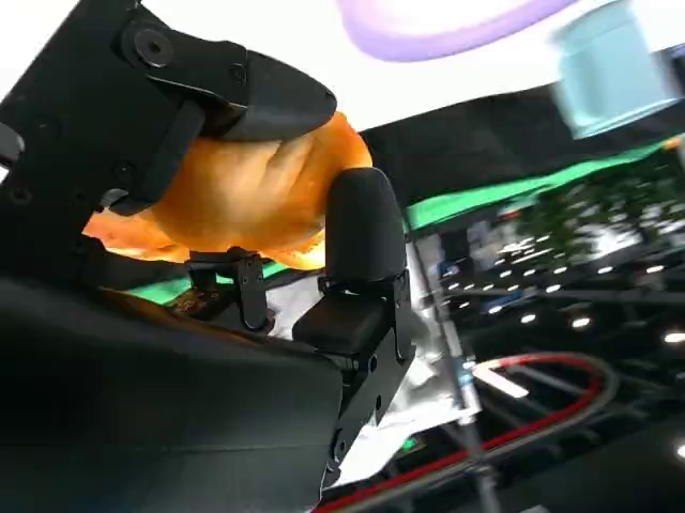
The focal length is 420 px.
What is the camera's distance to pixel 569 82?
0.38 metres

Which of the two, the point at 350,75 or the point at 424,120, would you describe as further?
the point at 424,120

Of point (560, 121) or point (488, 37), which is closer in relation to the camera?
point (488, 37)

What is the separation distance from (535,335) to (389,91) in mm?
4908

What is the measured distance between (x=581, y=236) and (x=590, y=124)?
13.657 ft

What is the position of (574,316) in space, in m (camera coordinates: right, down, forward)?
(2.564, 0.631, 4.612)

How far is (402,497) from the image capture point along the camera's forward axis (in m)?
3.10

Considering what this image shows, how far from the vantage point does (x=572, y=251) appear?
13.281 ft

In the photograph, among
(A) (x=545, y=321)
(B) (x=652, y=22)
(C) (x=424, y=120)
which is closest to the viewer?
(B) (x=652, y=22)

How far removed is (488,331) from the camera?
4.71 meters

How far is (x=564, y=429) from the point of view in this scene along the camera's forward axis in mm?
3464

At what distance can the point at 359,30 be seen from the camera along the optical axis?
0.24 metres

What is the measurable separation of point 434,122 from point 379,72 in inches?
19.80

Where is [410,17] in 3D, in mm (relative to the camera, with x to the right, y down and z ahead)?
(43, -152, 260)

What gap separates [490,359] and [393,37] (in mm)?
4884

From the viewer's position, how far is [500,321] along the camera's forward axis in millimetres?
4706

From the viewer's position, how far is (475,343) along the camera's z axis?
471.4 cm

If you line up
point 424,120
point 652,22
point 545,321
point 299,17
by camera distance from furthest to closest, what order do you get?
point 545,321
point 424,120
point 652,22
point 299,17

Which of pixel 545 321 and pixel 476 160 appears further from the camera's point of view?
pixel 545 321

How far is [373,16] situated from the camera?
9.58 inches

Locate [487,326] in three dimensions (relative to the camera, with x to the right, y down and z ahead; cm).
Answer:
(163.1, 74.9, 470.9)

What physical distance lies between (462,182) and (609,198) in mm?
3747

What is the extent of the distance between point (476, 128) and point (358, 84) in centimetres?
53.0
